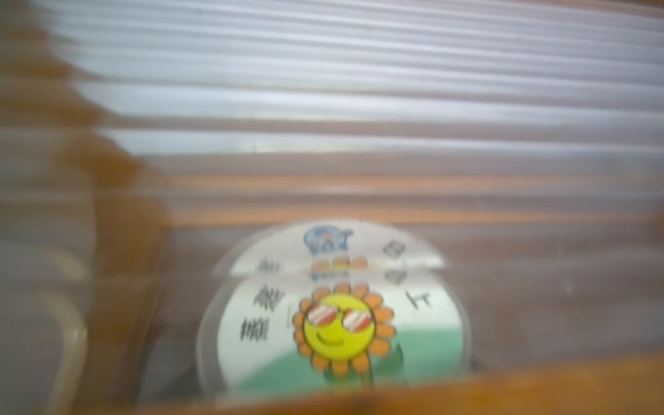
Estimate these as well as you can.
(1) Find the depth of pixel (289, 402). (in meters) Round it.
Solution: 0.08 m.
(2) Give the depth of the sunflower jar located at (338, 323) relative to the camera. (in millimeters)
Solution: I'd say 99 mm.
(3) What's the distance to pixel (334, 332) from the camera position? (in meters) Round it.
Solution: It's roughly 0.10 m from the lens.
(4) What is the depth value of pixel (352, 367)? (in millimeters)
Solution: The depth is 88 mm.
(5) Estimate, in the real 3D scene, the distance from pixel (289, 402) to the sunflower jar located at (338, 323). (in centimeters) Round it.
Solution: 3 cm
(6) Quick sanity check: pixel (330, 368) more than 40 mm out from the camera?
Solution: yep
